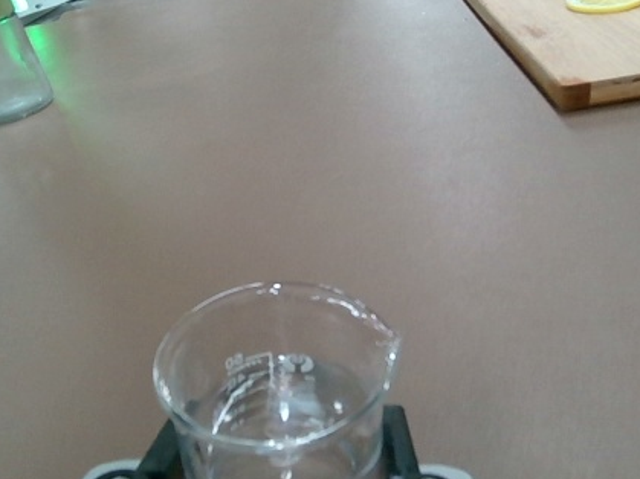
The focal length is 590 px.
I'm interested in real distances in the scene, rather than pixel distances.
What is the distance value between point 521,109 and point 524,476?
0.818 feet

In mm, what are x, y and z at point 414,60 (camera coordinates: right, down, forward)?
(75, -143, 464)

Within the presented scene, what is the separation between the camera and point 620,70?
1.093 ft

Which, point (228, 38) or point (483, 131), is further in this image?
point (228, 38)

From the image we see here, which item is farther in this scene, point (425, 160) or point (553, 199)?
point (425, 160)

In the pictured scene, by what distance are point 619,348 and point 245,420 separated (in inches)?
4.93

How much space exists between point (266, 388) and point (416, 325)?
79 mm

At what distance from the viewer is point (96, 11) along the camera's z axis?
0.940m

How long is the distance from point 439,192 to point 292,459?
0.197m

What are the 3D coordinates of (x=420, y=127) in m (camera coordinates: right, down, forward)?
(0.062, -0.069, 0.361)

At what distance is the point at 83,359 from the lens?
9.62 inches

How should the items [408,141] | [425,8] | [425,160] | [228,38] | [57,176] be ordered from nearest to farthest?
1. [425,160]
2. [408,141]
3. [57,176]
4. [425,8]
5. [228,38]

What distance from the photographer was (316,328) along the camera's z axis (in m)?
0.194

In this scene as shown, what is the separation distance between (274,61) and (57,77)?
0.882ft

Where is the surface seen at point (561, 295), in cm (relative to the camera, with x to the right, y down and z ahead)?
(9.0, 2.1, 21.9)

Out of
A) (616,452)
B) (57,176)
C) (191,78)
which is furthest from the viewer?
(191,78)

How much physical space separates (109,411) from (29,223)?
0.187 meters

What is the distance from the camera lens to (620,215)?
25.1 cm

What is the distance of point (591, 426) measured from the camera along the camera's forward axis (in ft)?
0.566

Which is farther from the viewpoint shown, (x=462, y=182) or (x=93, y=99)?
(x=93, y=99)

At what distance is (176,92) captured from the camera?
0.514m

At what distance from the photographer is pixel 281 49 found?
1.836 ft

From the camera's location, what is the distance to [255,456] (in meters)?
0.121
